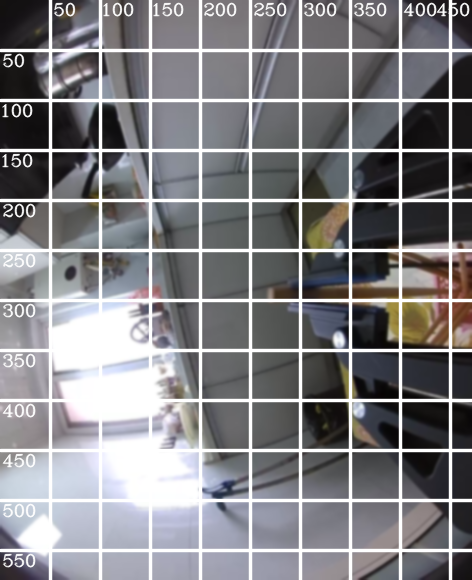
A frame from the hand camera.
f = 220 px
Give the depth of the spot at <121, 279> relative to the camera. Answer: It's roughly 154.2 centimetres from the lens.
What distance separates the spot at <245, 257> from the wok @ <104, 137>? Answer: It's about 88.5 centimetres.
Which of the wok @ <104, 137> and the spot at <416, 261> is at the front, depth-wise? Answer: Pretty sure it's the spot at <416, 261>.
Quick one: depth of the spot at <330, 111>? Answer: Looks like 52.6 centimetres.
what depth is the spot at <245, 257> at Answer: The spot at <245, 257> sits about 114.2 centimetres away.
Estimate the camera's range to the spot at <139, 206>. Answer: 134.7 centimetres, roughly.
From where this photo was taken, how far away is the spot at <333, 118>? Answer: Maybe 55.9 centimetres.
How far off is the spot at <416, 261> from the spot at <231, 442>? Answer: Close to 109.1 centimetres.
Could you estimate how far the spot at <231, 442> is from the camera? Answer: 92.3 centimetres or so.
